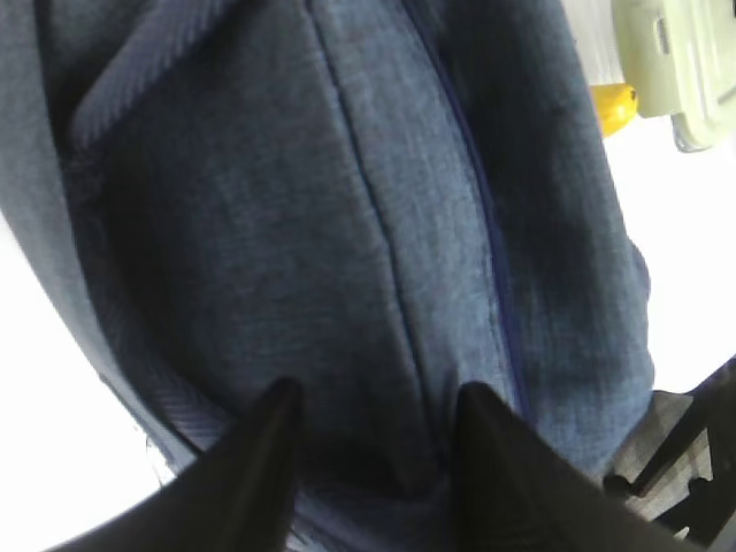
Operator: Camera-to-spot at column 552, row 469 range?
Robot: Roughly 85 mm.
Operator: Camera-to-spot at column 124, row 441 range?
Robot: Roughly 254 mm.
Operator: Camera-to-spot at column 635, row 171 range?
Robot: Roughly 441 mm.
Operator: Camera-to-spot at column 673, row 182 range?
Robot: Roughly 464 mm.
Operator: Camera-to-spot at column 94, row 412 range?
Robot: Roughly 249 mm.
